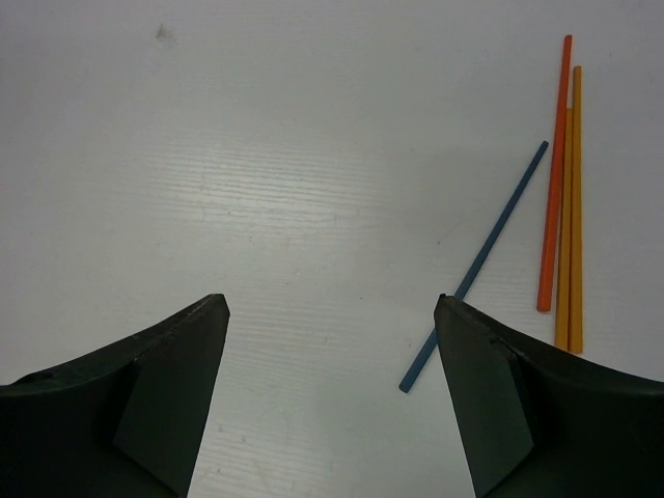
Prompt: Which is nearer to the camera, would you say: pixel (195, 49) or pixel (80, 481)?
(a) pixel (195, 49) (b) pixel (80, 481)
Response: b

Prompt: Work out how far pixel (274, 92) is from the camera's viewpoint.
(a) 466 mm (b) 302 mm
Response: b

Prompt: Pixel (601, 112) is less than 200 mm from camera, true?
(a) Yes (b) No
Response: b

Prompt: Distance of pixel (459, 209) from the lens?
(a) 519 mm (b) 269 mm
Response: b

Prompt: depth of pixel (400, 198)
(a) 276 mm (b) 390 mm (c) 195 mm
Response: a

Prompt: Find the depth of pixel (250, 107).
(a) 1456 mm (b) 303 mm (c) 665 mm
Response: b

